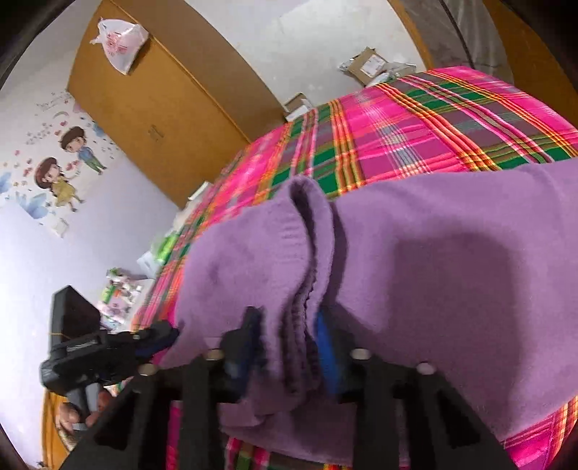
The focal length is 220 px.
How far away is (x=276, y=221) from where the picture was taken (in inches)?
6.40

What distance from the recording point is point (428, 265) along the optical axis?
0.103 meters

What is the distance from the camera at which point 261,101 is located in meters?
1.054

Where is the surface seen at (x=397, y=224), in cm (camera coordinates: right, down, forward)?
(6.7, -1.8, 12.3)

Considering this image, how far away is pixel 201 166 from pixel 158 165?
0.339m

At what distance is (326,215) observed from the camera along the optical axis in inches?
5.70

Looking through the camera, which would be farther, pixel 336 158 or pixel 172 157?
pixel 172 157

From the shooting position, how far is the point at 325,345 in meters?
0.089

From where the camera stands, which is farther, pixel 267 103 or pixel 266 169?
pixel 267 103

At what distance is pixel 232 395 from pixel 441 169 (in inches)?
8.57

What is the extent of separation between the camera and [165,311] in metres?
0.287

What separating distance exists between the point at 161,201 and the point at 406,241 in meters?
1.602

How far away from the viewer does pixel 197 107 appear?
0.786 metres

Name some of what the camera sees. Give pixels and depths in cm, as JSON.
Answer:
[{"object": "garment", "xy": [434, 271], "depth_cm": 9.9}]

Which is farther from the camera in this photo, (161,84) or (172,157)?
(172,157)

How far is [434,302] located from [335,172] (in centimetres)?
19.1

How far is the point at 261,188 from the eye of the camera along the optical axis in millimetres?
343

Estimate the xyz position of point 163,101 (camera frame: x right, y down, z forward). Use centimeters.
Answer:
(-59.6, -73.7, 75.5)
